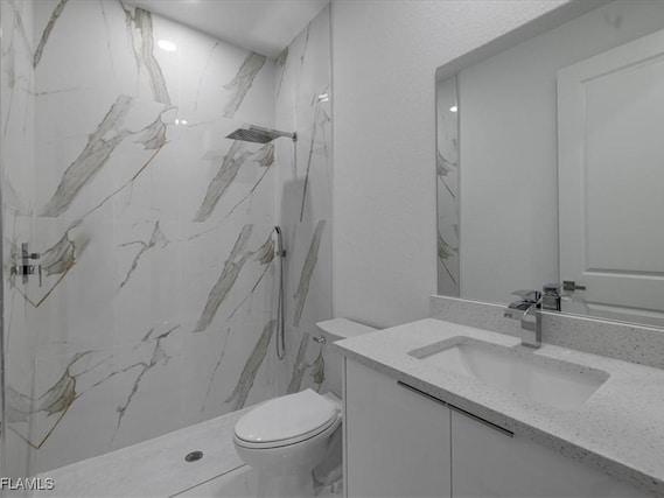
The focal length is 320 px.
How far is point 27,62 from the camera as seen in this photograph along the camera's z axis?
1489 mm

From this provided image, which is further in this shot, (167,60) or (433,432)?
(167,60)

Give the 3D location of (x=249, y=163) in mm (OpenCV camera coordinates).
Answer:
(-591, -612, 2353)

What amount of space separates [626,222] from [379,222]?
3.12 ft

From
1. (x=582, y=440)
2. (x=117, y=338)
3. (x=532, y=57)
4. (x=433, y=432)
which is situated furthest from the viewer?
(x=117, y=338)

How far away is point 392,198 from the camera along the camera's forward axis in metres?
1.53

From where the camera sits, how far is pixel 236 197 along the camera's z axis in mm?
2301

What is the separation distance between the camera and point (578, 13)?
36.7 inches

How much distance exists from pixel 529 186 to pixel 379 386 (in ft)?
2.70

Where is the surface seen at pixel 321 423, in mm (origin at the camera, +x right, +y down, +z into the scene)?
(-43, 750, 1387)

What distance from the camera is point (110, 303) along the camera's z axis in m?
1.91

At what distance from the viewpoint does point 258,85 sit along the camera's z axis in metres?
2.43

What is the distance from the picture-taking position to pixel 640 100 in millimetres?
826

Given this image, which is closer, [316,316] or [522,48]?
[522,48]

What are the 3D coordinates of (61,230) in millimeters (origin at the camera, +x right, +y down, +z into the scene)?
(-1432, -99, 1783)

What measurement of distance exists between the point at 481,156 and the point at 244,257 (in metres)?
1.69

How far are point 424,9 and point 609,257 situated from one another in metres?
1.20

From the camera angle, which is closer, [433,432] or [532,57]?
[433,432]

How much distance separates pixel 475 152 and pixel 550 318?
654 millimetres

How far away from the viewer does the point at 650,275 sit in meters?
0.82

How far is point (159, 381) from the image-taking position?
2034mm

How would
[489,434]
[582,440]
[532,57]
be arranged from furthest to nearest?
[532,57]
[489,434]
[582,440]

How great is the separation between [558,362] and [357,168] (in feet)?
4.11
